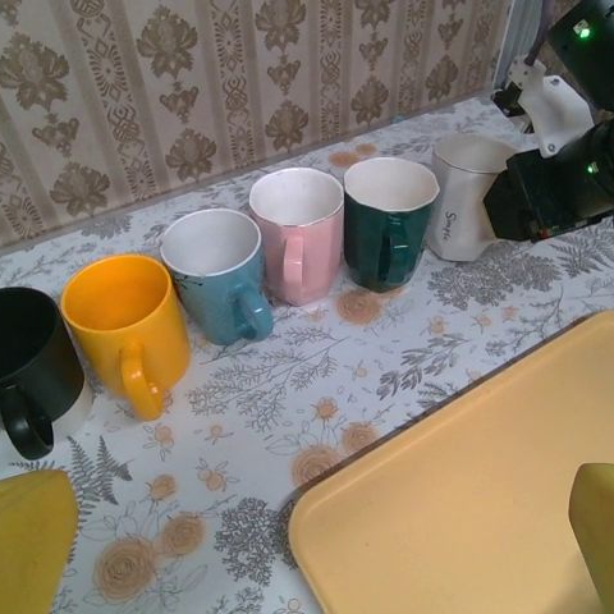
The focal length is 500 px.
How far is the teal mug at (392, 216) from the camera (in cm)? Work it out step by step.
True size ≈ 12.4 cm
Edge pixels: (392, 157), (392, 289)
Apparent size = 289 - 157 = 132 px
Depth = focal length · true size / apparent size = 500 · 12.4 / 132 = 47.0 cm
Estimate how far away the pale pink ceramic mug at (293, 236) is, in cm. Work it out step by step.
True size ≈ 6.9 cm
Edge pixels: (262, 236), (342, 236)
Apparent size = 342 - 262 = 80 px
Depth = focal length · true size / apparent size = 500 · 6.9 / 80 = 43.1 cm
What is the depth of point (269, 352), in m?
0.452
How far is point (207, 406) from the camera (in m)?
0.415
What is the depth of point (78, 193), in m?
0.592
